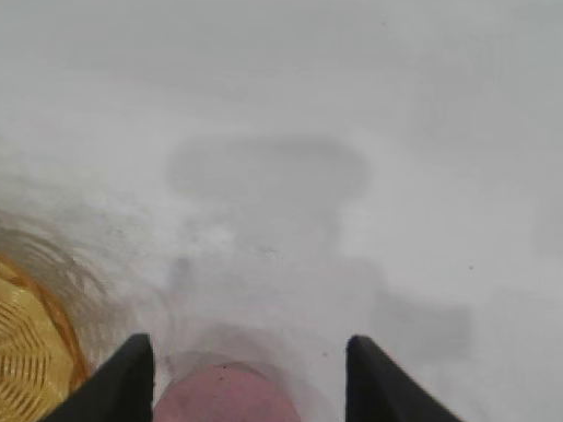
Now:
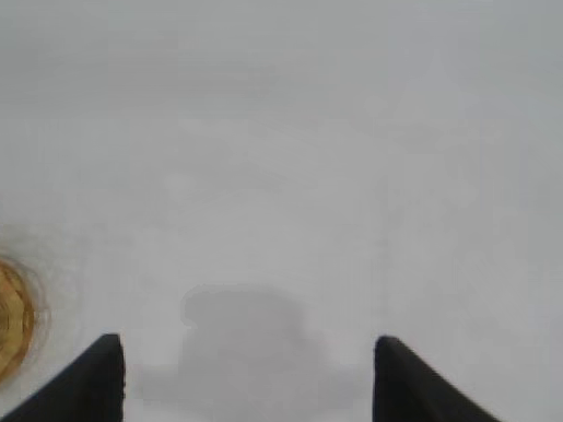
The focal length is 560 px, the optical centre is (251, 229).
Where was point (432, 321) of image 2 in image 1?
out of view
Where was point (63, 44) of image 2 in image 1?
out of view
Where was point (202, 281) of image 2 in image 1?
hidden
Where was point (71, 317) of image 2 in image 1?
hidden
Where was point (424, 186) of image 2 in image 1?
out of view
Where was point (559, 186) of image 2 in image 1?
out of view
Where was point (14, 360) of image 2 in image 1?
out of view
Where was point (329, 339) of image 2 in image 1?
out of view
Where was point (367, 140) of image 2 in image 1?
out of view
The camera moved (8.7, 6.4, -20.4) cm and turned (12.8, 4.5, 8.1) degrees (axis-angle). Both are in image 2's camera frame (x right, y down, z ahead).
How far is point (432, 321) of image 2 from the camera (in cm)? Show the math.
In image 1: out of view, so can't triangulate
Estimated depth: about 44.4 cm
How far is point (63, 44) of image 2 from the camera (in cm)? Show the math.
In image 1: out of view, so can't triangulate
Estimated depth: about 48.9 cm
